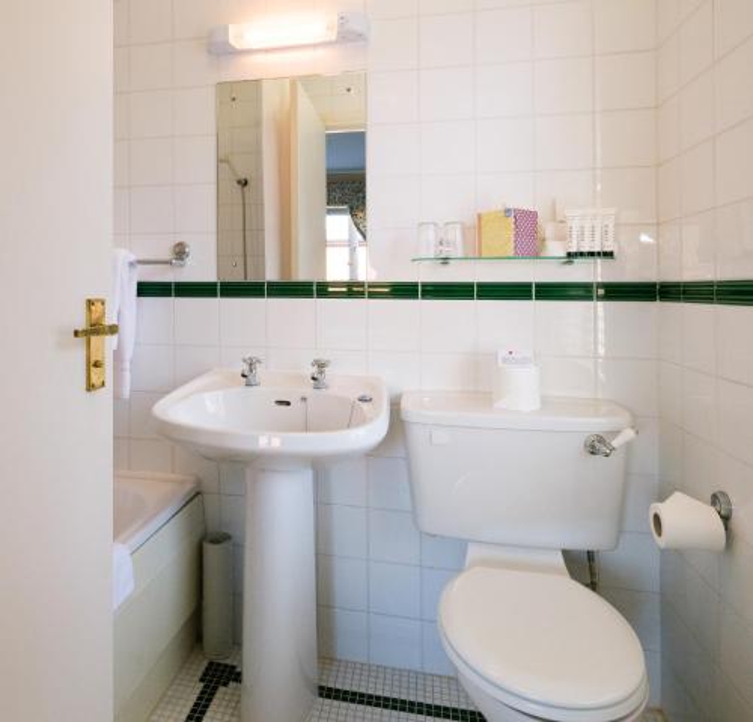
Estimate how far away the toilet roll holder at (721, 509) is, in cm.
108.9
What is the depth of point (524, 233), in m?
1.412
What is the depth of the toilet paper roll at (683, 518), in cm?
108.5
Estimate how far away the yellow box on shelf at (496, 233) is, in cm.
140.9
